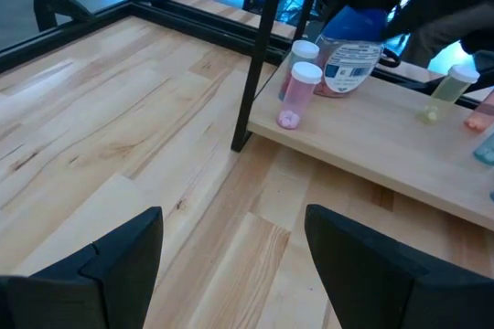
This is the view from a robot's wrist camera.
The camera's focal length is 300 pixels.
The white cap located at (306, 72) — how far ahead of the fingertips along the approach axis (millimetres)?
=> 175 mm
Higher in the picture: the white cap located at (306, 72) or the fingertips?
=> The white cap located at (306, 72)
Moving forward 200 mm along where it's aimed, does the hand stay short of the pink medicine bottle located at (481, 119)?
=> Yes
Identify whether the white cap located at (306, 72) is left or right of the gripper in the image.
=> Right
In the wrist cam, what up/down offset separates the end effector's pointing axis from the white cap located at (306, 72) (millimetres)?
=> 45 mm up
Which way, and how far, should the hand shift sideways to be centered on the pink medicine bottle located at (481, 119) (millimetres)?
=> 302 mm right
